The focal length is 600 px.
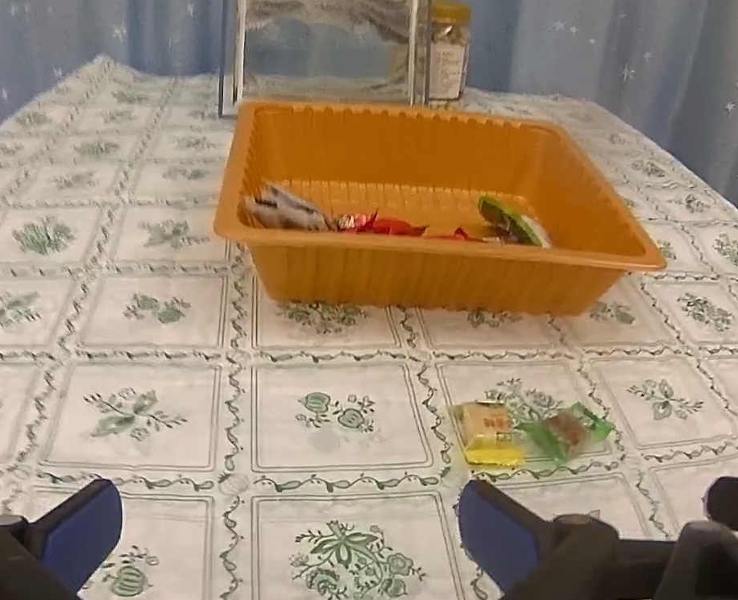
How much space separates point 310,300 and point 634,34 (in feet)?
2.85

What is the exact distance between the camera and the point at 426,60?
1.976 feet

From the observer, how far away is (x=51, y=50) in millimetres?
725

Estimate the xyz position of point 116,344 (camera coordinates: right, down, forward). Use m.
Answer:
(-0.140, 0.024, 0.312)

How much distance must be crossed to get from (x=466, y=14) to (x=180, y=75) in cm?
40.7

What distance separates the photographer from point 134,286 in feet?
1.17

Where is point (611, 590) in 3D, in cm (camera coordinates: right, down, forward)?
(3.9, 4.4, 8.1)

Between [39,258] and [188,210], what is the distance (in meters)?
0.12

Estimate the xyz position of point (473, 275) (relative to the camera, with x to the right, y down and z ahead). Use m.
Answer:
(0.061, -0.015, 0.347)

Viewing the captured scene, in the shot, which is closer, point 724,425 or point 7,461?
point 7,461

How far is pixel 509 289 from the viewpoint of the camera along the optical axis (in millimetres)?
361

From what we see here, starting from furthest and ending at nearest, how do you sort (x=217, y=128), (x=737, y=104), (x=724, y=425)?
(x=737, y=104)
(x=217, y=128)
(x=724, y=425)

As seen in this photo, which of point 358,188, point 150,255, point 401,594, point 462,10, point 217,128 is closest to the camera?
point 401,594

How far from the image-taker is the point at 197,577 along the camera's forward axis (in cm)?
21.0

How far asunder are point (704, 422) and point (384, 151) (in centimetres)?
31.6

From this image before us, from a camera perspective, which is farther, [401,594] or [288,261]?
[288,261]

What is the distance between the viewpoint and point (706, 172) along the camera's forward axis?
98.5 cm

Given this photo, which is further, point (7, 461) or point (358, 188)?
point (358, 188)

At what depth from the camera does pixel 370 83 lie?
0.60m

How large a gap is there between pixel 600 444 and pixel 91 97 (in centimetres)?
65.2

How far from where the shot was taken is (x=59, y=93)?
2.088ft

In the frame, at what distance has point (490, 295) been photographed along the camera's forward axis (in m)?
0.36

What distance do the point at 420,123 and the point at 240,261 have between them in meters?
0.19
